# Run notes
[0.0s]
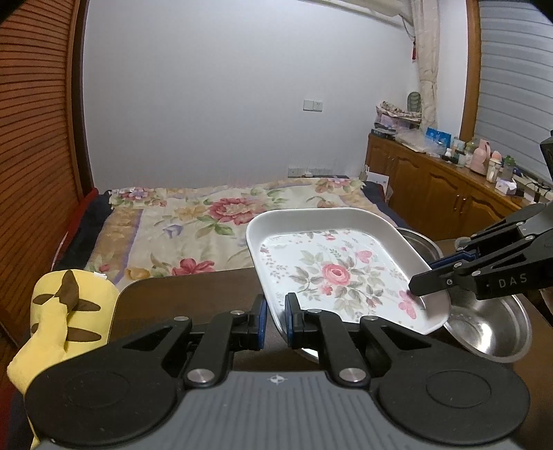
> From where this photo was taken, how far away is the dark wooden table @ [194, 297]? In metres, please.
0.3
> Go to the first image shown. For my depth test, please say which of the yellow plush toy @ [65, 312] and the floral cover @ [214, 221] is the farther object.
floral cover
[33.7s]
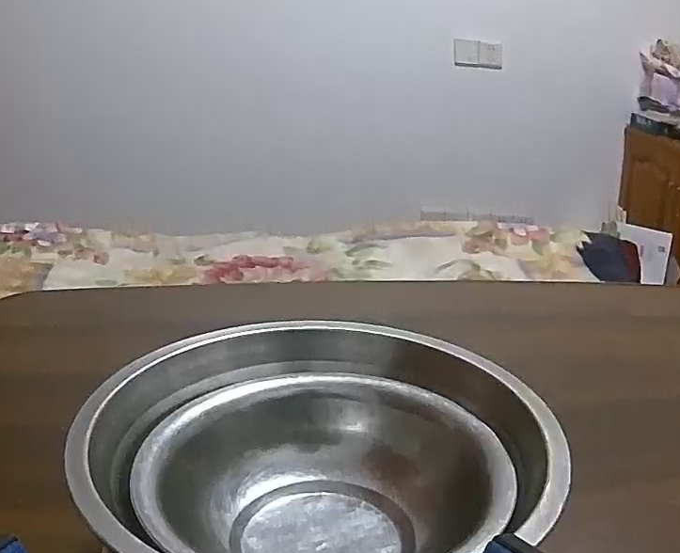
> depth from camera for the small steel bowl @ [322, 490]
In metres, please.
0.3
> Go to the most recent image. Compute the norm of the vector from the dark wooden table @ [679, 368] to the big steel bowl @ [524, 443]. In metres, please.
0.3
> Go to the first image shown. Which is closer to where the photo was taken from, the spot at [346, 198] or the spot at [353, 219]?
spot at [353, 219]
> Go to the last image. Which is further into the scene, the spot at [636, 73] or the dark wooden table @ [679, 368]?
spot at [636, 73]
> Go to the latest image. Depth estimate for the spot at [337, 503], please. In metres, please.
0.3
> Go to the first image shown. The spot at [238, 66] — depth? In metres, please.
1.6
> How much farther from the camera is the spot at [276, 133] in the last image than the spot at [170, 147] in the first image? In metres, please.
0.5
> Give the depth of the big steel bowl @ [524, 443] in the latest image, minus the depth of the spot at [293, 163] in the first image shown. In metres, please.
-1.8
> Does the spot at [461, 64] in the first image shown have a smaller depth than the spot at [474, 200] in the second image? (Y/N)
Y.
